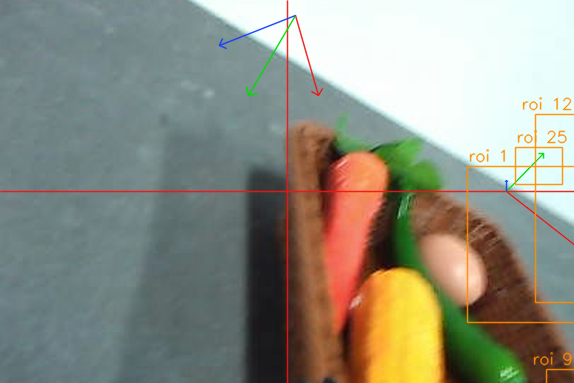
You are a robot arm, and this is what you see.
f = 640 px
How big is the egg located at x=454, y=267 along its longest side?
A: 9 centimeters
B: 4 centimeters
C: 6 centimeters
C
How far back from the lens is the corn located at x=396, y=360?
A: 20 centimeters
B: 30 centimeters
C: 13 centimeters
B
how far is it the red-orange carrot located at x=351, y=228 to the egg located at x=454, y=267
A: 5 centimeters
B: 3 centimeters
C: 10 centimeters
C
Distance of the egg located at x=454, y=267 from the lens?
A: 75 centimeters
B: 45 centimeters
B
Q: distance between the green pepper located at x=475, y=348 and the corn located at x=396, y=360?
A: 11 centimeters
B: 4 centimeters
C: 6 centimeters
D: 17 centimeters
A
